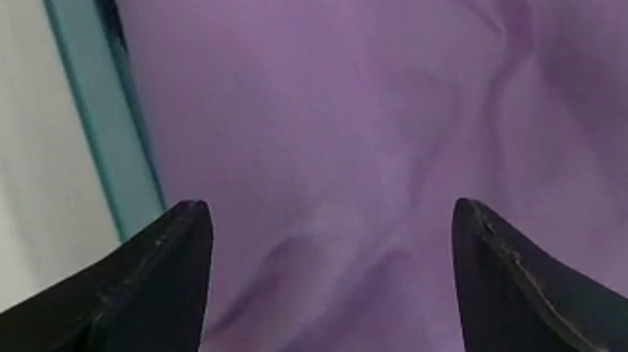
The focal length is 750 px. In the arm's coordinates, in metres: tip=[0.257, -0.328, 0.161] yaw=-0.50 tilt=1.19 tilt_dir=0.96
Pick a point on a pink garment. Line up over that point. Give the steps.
Pink garment: at (387, 18)
Going straight down, the gripper lands at: (284, 249)
Offset right in the picture ≈ 0.034 m
Offset up in the picture ≈ 0.074 m
Picture right, in the arm's axes = (cos(yaw), sin(yaw)) = (cos(-0.50), sin(-0.50)) = (0.878, -0.479)
Picture up, in the arm's axes = (-sin(yaw), cos(yaw)) = (0.479, 0.878)
Move = offset right · picture right + offset up · picture up = 0.034 · (0.878, -0.479) + 0.074 · (0.479, 0.878) = (0.065, 0.049) m
New position = tip + move = (0.257, -0.328) + (0.065, 0.049) = (0.322, -0.279) m
Distance to move = √(0.065² + 0.049²) = 0.081 m
Lined up before moving (within 0.02 m)? 0.081 ≥ 0.02, so no
